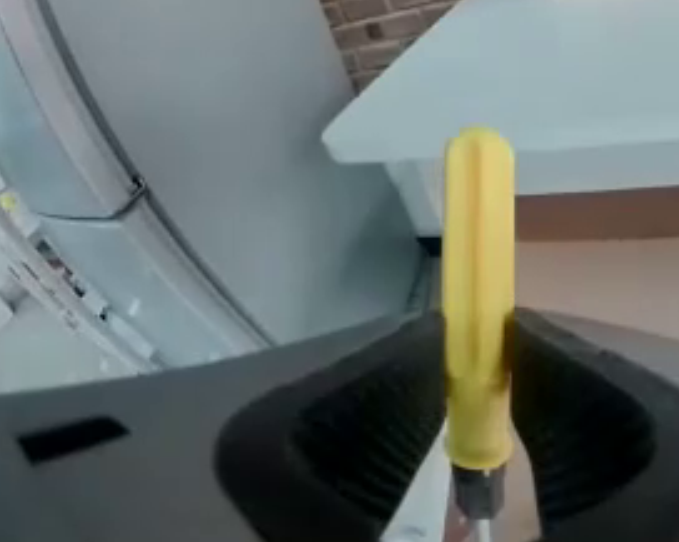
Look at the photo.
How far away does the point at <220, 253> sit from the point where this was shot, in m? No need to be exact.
0.58 m

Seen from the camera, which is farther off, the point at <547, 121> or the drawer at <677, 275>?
the drawer at <677, 275>

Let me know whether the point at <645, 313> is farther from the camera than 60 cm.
no

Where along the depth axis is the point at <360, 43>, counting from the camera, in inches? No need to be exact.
30 in

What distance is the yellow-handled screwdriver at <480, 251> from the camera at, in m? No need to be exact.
0.10 m

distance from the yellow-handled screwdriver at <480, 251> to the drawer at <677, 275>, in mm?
303 mm

